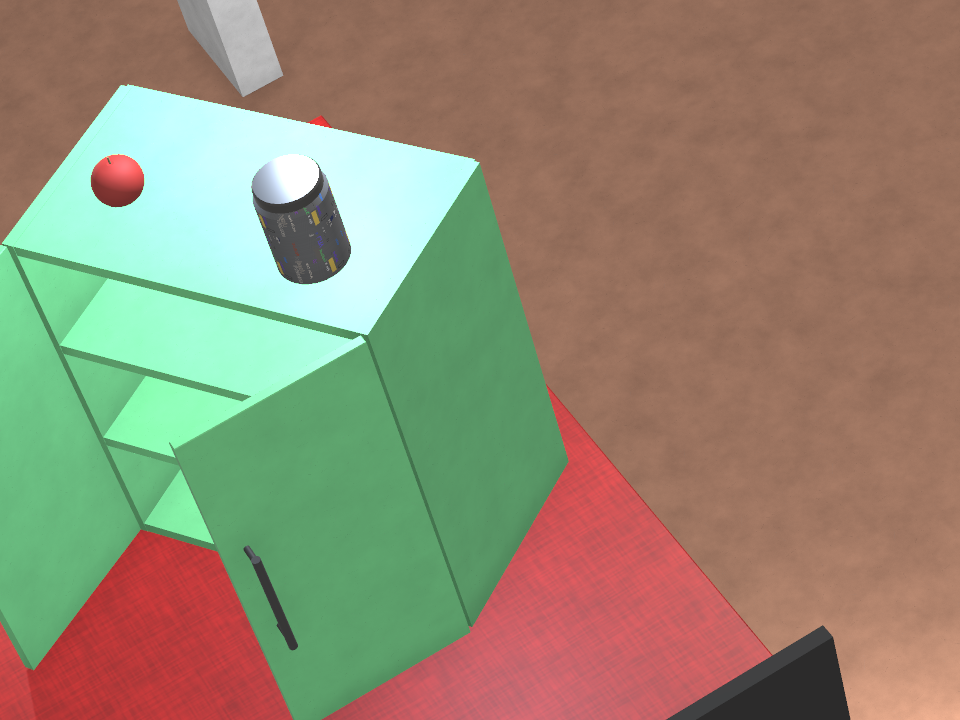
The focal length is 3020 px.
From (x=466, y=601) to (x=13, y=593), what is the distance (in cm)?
54.9

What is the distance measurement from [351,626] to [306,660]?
2.57 inches

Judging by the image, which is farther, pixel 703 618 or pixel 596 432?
pixel 596 432

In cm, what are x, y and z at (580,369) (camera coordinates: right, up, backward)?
(15.6, -1.5, -470.4)

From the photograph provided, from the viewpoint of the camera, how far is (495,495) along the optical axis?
11.845 ft

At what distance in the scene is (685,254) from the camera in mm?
4819

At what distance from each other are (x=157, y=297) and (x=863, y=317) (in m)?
1.43

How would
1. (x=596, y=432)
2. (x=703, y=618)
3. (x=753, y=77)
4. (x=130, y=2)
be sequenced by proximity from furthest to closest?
1. (x=130, y=2)
2. (x=753, y=77)
3. (x=596, y=432)
4. (x=703, y=618)

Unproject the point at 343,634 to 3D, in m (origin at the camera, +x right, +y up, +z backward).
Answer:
(-0.159, -0.319, -3.513)

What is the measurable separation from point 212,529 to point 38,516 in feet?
1.41

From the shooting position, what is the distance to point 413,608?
3.55 m

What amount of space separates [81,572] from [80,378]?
0.892 feet

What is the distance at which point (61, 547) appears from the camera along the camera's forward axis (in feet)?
12.17

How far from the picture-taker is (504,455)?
11.838 feet

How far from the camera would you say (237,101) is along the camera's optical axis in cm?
529.1

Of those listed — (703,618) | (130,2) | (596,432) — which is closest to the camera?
(703,618)

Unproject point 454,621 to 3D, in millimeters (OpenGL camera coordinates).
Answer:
(-30, -311, -3598)

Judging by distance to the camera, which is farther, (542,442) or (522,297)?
(522,297)

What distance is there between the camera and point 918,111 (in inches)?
193.72

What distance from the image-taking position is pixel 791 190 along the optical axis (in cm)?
486.3

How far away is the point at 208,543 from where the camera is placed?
3793mm

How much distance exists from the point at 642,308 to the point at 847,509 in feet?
1.77

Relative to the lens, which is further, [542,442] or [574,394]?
[574,394]
